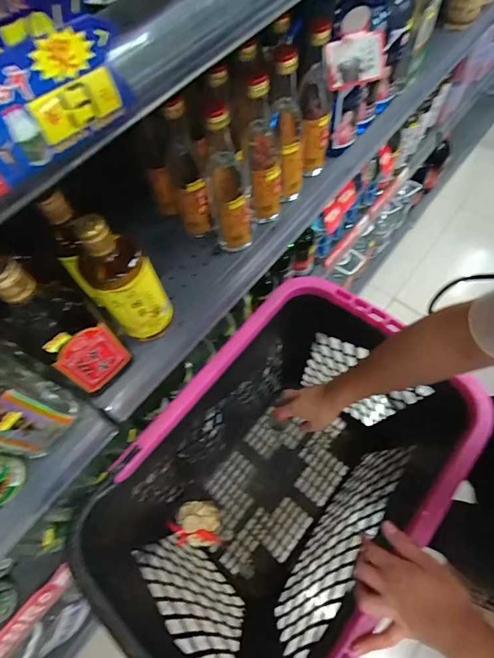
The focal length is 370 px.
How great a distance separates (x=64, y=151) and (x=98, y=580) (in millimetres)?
504

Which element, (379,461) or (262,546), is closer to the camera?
(379,461)

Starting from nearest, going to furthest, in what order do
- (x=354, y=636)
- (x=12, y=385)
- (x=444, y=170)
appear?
(x=12, y=385), (x=354, y=636), (x=444, y=170)

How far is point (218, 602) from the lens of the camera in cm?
67.6

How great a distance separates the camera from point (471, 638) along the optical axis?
36.1cm

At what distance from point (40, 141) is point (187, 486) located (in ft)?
2.763

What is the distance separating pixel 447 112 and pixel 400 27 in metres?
0.640

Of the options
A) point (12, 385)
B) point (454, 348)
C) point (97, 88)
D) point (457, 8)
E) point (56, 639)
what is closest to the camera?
point (97, 88)

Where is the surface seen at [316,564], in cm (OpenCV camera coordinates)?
(12.3, 41.6, 65.2)

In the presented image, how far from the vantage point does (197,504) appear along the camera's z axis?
738 mm

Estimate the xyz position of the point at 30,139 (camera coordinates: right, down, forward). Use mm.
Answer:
(-120, -106, 205)

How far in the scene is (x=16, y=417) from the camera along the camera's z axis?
362mm

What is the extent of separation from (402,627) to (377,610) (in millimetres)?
29

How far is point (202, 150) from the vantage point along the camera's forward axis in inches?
18.47

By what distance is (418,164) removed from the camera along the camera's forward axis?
120.3 cm

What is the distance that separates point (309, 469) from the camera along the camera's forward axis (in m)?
0.912

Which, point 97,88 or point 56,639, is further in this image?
point 56,639

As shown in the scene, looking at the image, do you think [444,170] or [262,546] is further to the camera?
[444,170]

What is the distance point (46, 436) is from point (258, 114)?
46.7 cm

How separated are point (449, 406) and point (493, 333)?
2.007 ft

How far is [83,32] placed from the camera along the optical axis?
0.201 m

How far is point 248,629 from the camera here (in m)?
0.768

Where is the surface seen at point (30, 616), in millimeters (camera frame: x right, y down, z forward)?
(-380, 505, 652)
